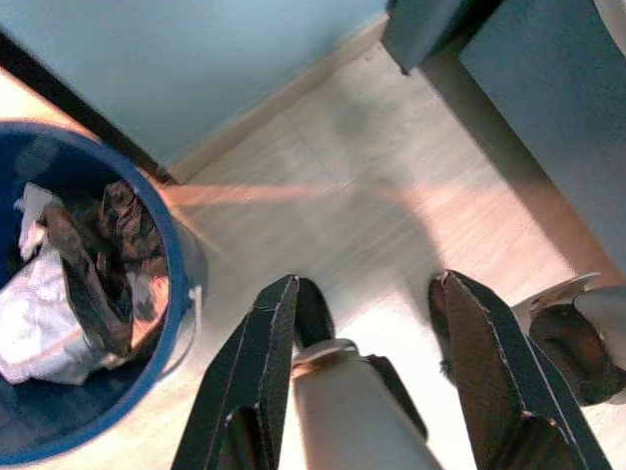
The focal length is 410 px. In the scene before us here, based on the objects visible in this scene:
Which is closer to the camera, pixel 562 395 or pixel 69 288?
pixel 562 395

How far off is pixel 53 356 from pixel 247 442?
0.485 metres

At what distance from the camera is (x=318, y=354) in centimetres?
31.4

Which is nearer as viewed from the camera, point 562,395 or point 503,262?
point 562,395

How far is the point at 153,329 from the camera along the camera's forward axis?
1.552 ft

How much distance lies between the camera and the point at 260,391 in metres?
0.070

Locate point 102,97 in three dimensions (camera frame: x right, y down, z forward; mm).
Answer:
(-203, -132, 392)

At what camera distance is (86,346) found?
0.460 m

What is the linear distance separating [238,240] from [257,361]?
0.598 m

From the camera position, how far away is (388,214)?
2.209 feet

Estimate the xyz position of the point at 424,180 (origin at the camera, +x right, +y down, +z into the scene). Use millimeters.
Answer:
(192, -93, 690)

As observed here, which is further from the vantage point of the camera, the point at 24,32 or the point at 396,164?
the point at 396,164

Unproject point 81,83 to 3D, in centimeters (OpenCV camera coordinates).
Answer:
(-20.3, -13.3, 35.6)

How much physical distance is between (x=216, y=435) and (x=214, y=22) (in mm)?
424

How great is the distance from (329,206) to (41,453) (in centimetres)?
48.3

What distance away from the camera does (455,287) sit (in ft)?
0.327

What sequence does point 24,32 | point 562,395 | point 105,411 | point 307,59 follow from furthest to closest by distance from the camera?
point 307,59 → point 105,411 → point 24,32 → point 562,395

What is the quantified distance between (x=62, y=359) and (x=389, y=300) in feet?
1.498

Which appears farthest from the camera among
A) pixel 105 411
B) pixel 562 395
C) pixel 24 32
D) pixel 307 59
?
pixel 307 59

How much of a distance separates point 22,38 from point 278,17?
0.271 meters

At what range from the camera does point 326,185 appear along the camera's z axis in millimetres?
678

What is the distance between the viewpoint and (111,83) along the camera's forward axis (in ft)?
1.249

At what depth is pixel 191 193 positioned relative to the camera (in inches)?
25.78
